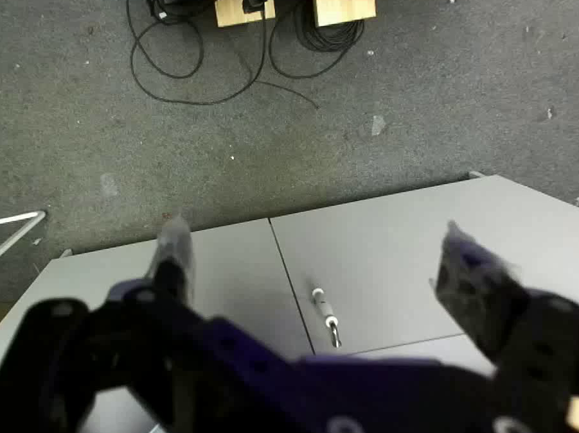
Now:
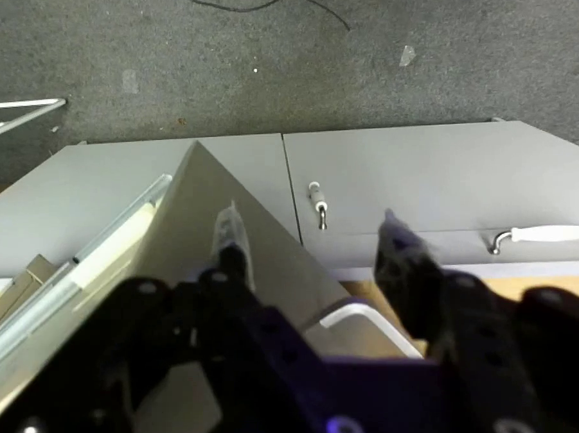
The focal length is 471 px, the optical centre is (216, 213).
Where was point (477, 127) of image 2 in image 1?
[458, 186]
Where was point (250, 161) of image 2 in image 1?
[245, 259]
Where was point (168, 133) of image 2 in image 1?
[153, 229]
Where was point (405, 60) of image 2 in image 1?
[377, 129]
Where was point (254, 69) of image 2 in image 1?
[231, 156]
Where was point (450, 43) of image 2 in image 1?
[417, 108]
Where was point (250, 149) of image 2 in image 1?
[241, 241]
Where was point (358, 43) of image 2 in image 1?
[329, 120]
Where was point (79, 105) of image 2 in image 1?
[59, 214]
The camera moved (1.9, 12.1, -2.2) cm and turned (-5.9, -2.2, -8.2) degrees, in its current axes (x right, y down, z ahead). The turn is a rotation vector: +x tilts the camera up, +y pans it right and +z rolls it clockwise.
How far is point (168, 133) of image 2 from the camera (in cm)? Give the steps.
In image 1: (153, 229)
Lens distortion: small
Without the rotation = (153, 229) rotated by (5.9, 2.2, 8.2) degrees = (173, 173)
Disparity in y = 173 - 133 = 40 px
Pixels from centre = 173 - 213 = -40 px
Depth = (focal length * move down - pixels from centre * move ahead) / disparity = (471 * 12.1 - (-40) * (-2.2)) / 40 = (5699.1 - 88) / 40 = 5611.1 / 40 = 140.3 cm
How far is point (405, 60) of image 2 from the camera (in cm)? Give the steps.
In image 1: (377, 129)
Lens distortion: small
Without the rotation = (377, 129) rotated by (5.9, 2.2, 8.2) degrees = (416, 103)
Disparity in y = 103 - 60 = 43 px
Pixels from centre = 103 - 213 = -110 px
Depth = (focal length * move down - pixels from centre * move ahead) / disparity = (471 * 12.1 - (-110) * (-2.2)) / 43 = (5699.1 - 242) / 43 = 5457.1 / 43 = 126.9 cm
